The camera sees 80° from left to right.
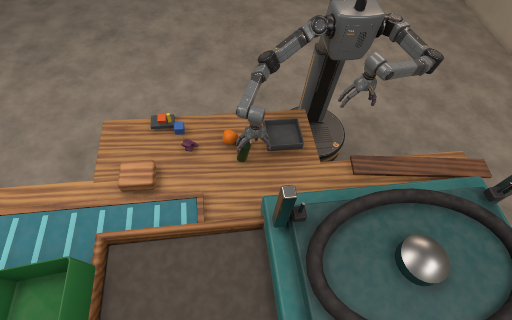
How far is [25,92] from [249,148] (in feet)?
9.026

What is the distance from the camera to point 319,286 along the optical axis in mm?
1181

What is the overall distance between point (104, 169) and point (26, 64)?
251.9cm

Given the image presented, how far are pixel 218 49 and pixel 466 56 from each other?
3.126 metres

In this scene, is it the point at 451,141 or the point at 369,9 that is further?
the point at 451,141

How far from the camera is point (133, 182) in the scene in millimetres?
1604

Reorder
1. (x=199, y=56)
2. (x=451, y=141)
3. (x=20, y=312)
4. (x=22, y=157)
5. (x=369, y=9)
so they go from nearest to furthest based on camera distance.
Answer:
(x=20, y=312)
(x=369, y=9)
(x=22, y=157)
(x=451, y=141)
(x=199, y=56)

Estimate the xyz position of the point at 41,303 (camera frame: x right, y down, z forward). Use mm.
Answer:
(-900, 602, 1287)

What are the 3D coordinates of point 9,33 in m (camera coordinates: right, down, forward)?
(-2.865, -1.470, 3.568)

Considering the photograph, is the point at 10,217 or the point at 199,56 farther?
the point at 199,56

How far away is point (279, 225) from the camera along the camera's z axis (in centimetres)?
140.7

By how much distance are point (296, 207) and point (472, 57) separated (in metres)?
3.923

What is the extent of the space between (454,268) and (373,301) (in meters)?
0.403

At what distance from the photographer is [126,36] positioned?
12.056 ft

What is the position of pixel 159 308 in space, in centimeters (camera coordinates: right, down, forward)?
(-41.1, 63.2, 130.7)

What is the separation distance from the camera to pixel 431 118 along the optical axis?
3.269 m

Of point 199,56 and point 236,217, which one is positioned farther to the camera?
point 199,56

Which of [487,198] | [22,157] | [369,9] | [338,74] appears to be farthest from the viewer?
[22,157]

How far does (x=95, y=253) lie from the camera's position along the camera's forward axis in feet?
4.491

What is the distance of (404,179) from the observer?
1.818 m

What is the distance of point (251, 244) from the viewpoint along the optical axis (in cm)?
148.2

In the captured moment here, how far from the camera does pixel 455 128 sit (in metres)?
3.214

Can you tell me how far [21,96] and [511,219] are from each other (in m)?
4.731
